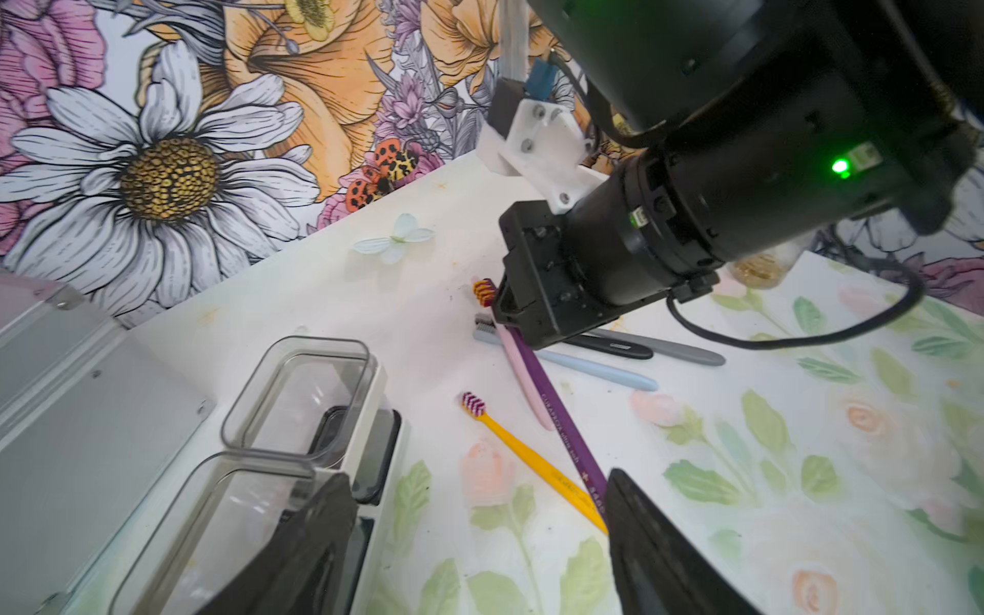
<question>How far ahead of the fingertips, along the approach axis, is the yellow toothbrush? (in cm) Round it.</question>
<answer>17 centimetres</answer>
